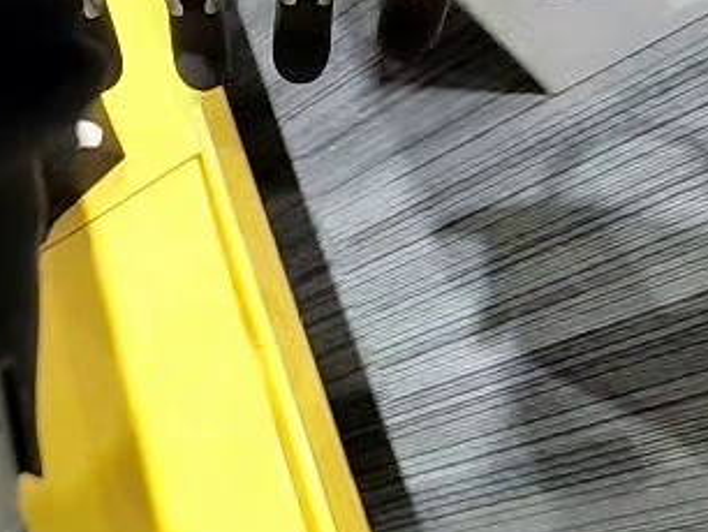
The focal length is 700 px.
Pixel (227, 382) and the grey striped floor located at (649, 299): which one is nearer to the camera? Pixel (227, 382).
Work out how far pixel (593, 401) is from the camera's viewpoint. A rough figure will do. 0.58 m.
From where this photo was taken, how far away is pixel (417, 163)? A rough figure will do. 0.64 m.
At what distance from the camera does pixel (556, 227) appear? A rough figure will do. 0.59 m.
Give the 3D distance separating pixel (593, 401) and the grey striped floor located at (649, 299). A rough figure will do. 0.09 m.
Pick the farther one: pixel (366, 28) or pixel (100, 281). Pixel (366, 28).
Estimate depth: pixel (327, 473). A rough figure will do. 0.49 m.
